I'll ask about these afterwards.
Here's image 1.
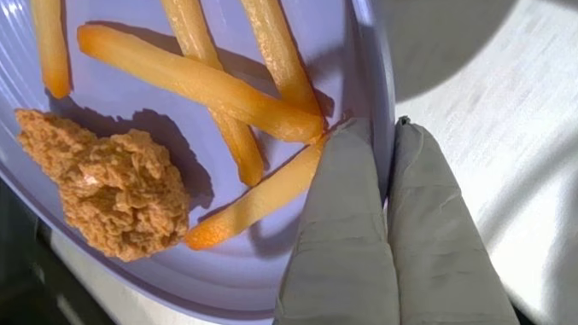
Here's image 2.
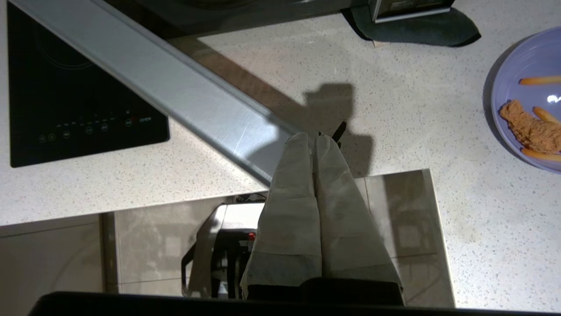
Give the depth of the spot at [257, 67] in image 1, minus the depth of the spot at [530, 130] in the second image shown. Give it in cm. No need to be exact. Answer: -20cm
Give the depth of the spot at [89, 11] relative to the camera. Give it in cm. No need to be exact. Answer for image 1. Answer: 20cm
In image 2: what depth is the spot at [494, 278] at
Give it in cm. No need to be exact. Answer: 37cm
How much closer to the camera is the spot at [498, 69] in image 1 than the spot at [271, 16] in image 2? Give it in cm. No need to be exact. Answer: 23cm
